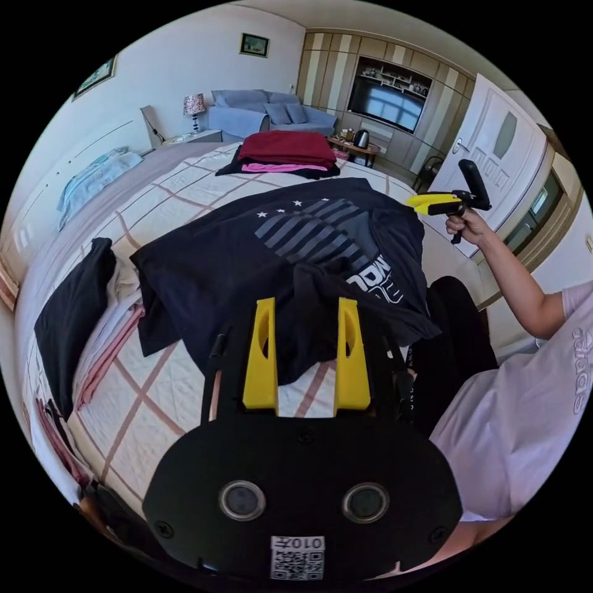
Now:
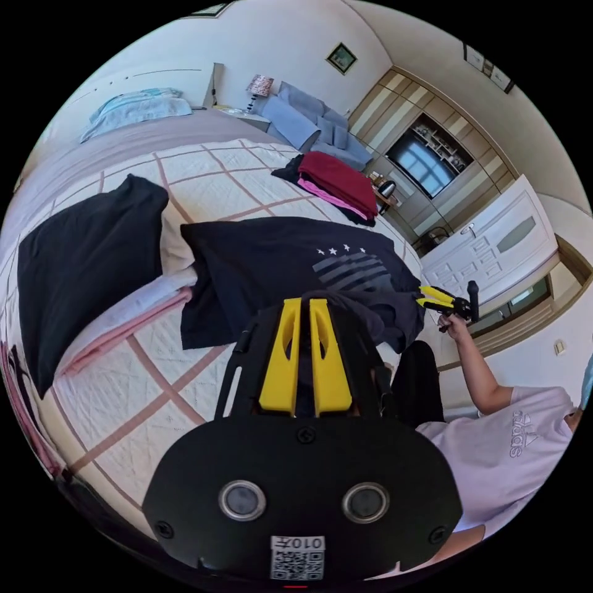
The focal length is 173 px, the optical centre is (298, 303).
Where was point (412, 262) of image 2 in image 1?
[402, 194]
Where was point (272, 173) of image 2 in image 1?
[216, 174]
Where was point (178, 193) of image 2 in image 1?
[135, 233]
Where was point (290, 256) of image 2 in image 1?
[230, 238]
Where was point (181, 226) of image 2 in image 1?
[130, 257]
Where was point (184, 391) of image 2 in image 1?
[150, 393]
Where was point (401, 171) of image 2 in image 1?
[371, 118]
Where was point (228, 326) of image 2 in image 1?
[173, 325]
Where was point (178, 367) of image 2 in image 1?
[144, 372]
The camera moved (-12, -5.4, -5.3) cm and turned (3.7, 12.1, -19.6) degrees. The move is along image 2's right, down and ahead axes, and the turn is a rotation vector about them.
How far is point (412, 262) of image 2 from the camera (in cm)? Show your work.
In image 1: (402, 194)
Lens distortion: too large to triangulate
Depth by eye ≈ 63.8 cm
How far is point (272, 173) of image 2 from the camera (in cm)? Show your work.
In image 1: (216, 174)
Lens distortion: too large to triangulate
Depth by eye ≈ 47.0 cm
